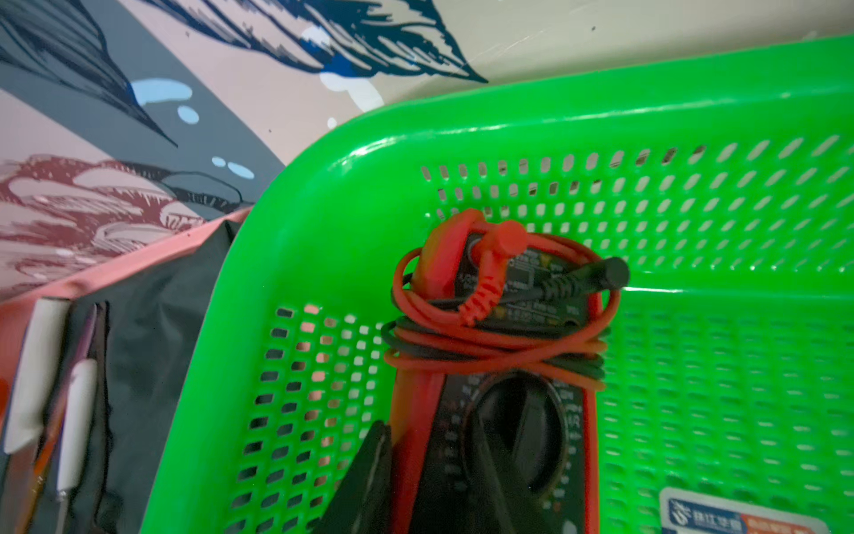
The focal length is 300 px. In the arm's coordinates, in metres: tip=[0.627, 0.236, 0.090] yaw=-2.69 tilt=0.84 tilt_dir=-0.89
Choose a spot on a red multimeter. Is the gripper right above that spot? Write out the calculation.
Red multimeter: at (412, 416)
Going straight down, the gripper lands at: (430, 435)
Error right in the image ≈ 0.001 m
Error up in the image ≈ 0.006 m
Image right, in the arm's axes = (cos(yaw), sin(yaw)) = (cos(-2.69), sin(-2.69)) = (-0.900, -0.436)
Image up, in the arm's axes = (-sin(yaw), cos(yaw)) = (0.436, -0.900)
Move = error right × image right + error up × image up = 0.001 × (-0.900, -0.436) + 0.006 × (0.436, -0.900) = (0.002, -0.006) m
Goal = tip + move = (0.627, 0.236) + (0.002, -0.006) = (0.629, 0.230) m
Length of the move = √(0.002² + (-0.006)²) = 0.006 m
Lined up (within 0.02 m)? 0.006 < 0.02, so yes
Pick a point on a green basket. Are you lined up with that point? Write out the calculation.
Green basket: at (323, 184)
Going straight down, the gripper lands at: (430, 435)
Error right in the image ≈ -0.034 m
Error up in the image ≈ 0.077 m
Image right, in the arm's axes = (cos(yaw), sin(yaw)) = (cos(-2.69), sin(-2.69)) = (-0.900, -0.436)
Image up, in the arm's axes = (-sin(yaw), cos(yaw)) = (0.436, -0.900)
Move = error right × image right + error up × image up = -0.034 × (-0.900, -0.436) + 0.077 × (0.436, -0.900) = (0.064, -0.054) m
Goal = tip + move = (0.627, 0.236) + (0.064, -0.054) = (0.691, 0.182) m
Length of the move = √(0.064² + (-0.054)²) = 0.084 m
Lined up (within 0.02 m)? 0.084 ≥ 0.02, so no
